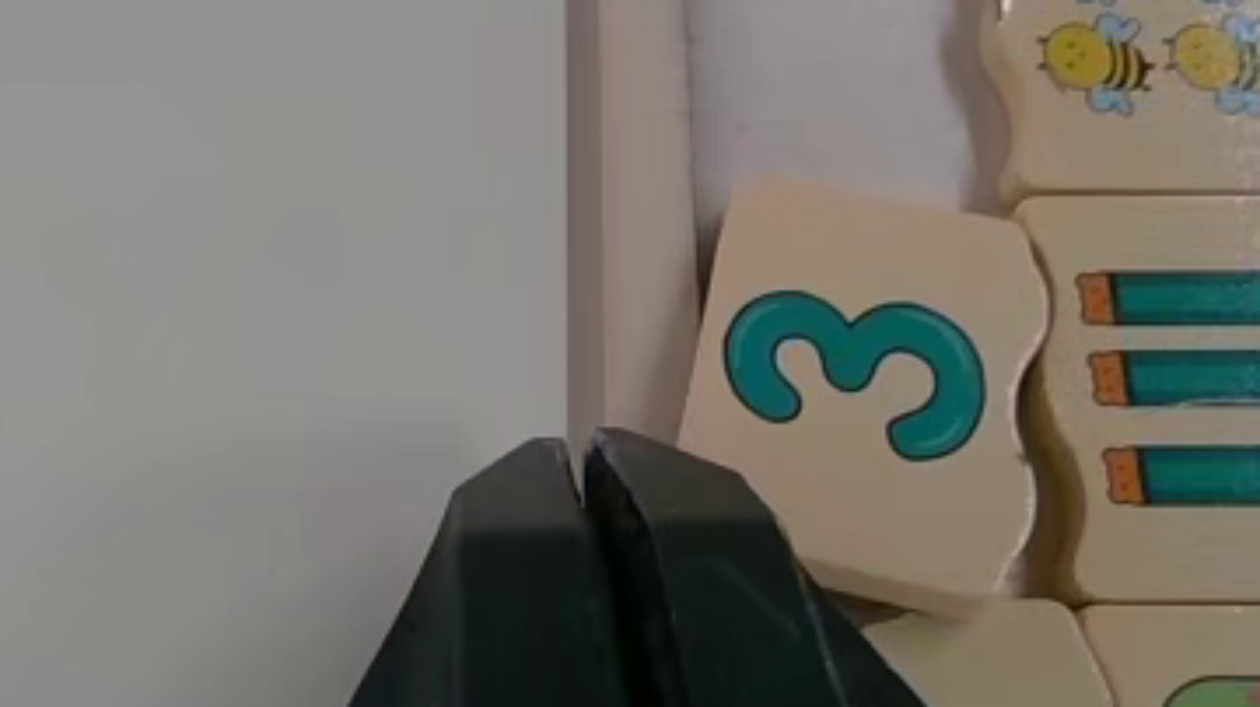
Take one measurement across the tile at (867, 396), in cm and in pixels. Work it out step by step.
True size ≈ 2.7 cm
Edges: (698, 362), (1017, 426)
Size in the image = √((1017 - 698)² + (426 - 362)²) = 325 px
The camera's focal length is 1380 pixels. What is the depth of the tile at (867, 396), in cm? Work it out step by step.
Distance = focal length · true size / size in the image = 1380 · 2.7 / 325 = 11.5 cm
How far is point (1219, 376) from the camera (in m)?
0.115
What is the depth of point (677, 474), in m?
0.091
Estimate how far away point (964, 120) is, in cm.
12.6
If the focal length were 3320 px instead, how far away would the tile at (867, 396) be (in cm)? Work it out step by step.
Distance = focal length · true size / size in the image = 3320 · 2.7 / 325 = 27.6 cm
